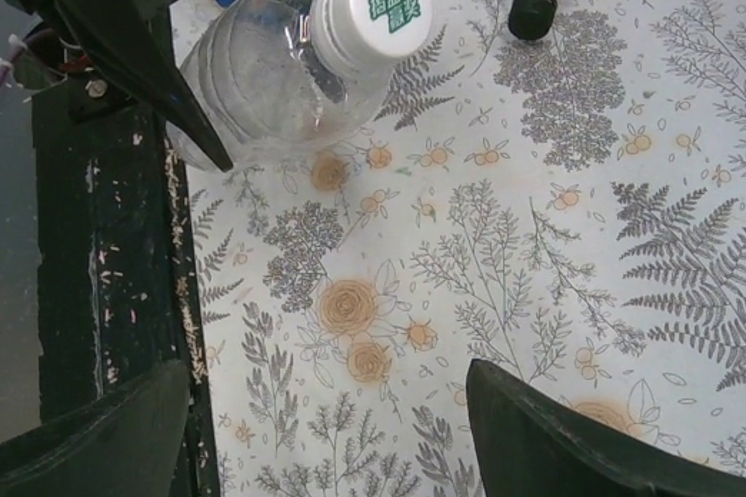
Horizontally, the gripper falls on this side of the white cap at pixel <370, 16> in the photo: left
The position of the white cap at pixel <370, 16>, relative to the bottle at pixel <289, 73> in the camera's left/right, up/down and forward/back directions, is 1.0in right, 0.1in up and 1.4in back.
